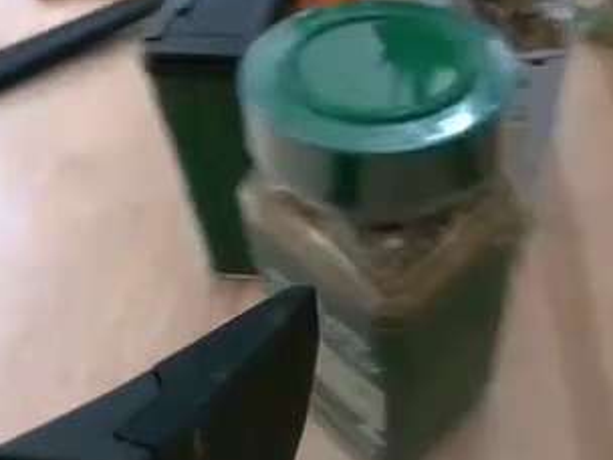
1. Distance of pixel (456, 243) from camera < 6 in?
Yes
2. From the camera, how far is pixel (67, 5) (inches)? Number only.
13.8
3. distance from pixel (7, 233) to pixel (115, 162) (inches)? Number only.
1.7
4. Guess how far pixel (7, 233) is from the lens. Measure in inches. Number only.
9.6
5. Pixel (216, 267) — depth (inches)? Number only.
8.5
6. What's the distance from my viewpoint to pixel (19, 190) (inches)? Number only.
10.1
